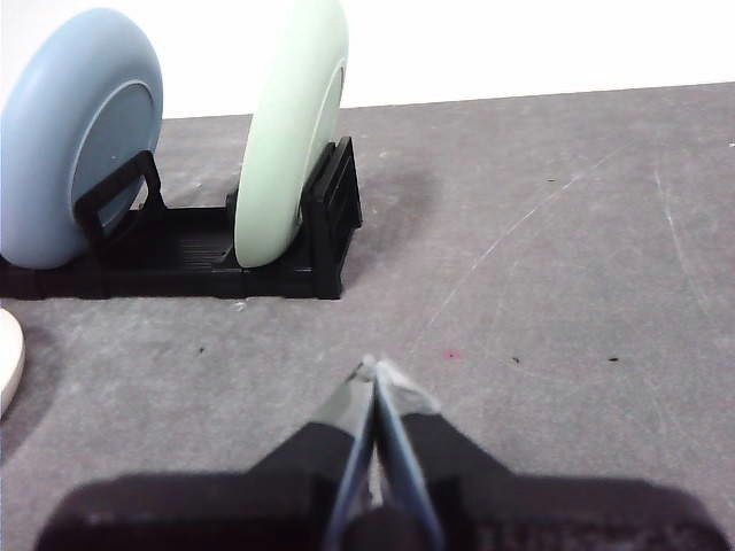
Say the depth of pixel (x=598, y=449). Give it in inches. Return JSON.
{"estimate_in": 9.6}
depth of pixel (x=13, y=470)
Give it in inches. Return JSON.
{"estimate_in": 10.5}
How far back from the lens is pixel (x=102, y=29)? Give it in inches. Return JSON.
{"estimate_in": 13.0}
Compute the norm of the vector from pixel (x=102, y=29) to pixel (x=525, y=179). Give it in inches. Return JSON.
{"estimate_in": 14.2}
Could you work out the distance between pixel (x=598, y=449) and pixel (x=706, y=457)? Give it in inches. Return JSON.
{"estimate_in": 1.8}
